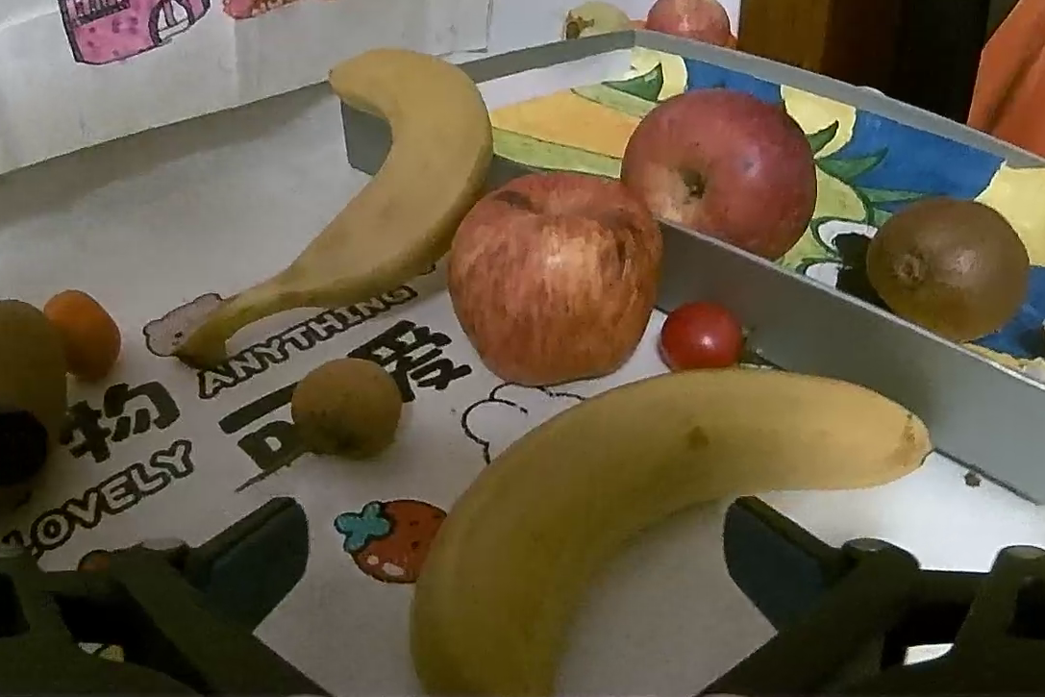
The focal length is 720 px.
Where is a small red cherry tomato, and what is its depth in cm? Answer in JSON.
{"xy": [702, 336], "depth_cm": 21.2}
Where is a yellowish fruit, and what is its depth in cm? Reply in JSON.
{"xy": [596, 18], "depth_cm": 48.2}
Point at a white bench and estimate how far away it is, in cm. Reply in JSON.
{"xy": [29, 211], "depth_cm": 28.8}
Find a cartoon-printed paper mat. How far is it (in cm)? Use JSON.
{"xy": [261, 536], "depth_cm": 10.6}
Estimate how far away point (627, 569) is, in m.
0.163
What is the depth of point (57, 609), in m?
0.065
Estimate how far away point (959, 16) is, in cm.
57.7
